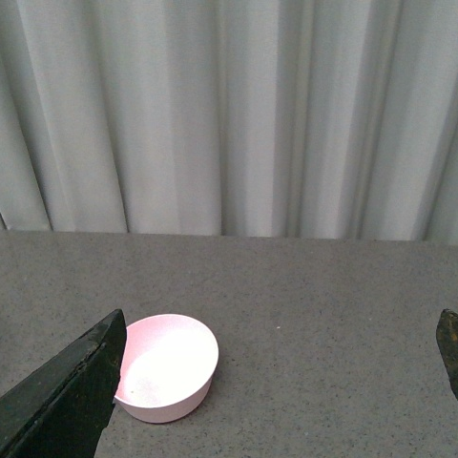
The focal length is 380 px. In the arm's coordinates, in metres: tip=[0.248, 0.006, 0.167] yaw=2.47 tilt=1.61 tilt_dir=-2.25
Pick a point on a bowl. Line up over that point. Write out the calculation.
Bowl: pixel (171, 353)
Where the gripper would land: below the picture
Gap right in the picture ≈ -0.101 m
Gap up in the picture ≈ 0.265 m
Picture right, in the arm's axes = (cos(yaw), sin(yaw)) = (cos(2.47), sin(2.47)) = (-0.783, 0.622)
Picture up, in the arm's axes = (-sin(yaw), cos(yaw)) = (-0.622, -0.783)
Move = gap right × picture right + gap up × picture up = -0.101 × (-0.783, 0.622) + 0.265 × (-0.622, -0.783) = (-0.086, -0.270) m
Goal = tip + move = (0.248, 0.006) + (-0.086, -0.270) = (0.162, -0.264) m
Distance to move = √((-0.086)² + (-0.270)²) = 0.283 m
Already lined up (within 0.02 m)? 0.283 ≥ 0.02, so no
